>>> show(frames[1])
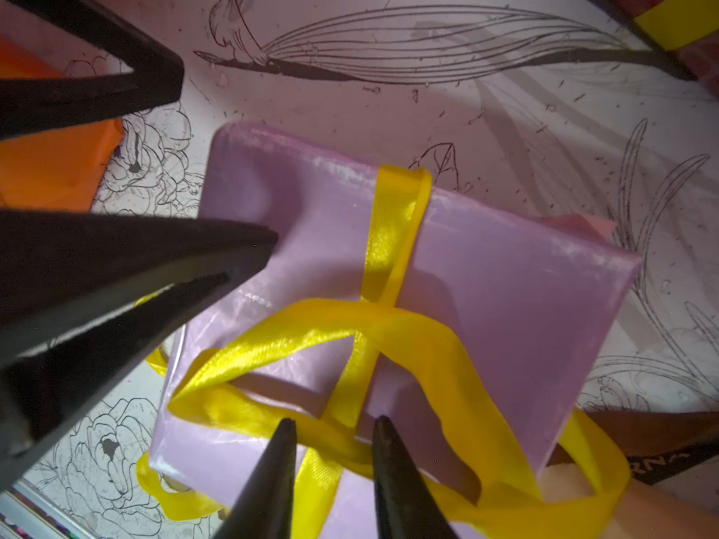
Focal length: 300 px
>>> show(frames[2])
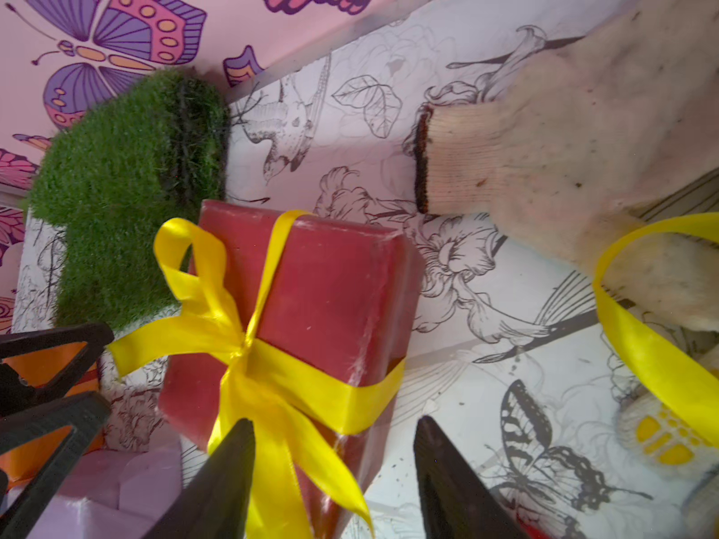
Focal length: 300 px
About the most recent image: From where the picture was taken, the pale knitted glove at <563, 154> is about seventeen centimetres away.
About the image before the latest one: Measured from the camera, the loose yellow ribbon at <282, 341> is nine centimetres away.
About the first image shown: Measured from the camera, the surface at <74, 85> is nine centimetres away.
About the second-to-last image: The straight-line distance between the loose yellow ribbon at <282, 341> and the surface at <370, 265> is three centimetres.
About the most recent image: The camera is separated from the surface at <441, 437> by nine centimetres.
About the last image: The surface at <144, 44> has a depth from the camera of twenty-eight centimetres.
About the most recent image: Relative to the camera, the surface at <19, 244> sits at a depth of fifty-five centimetres.
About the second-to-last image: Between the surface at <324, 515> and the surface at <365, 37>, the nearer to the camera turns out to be the surface at <324, 515>.
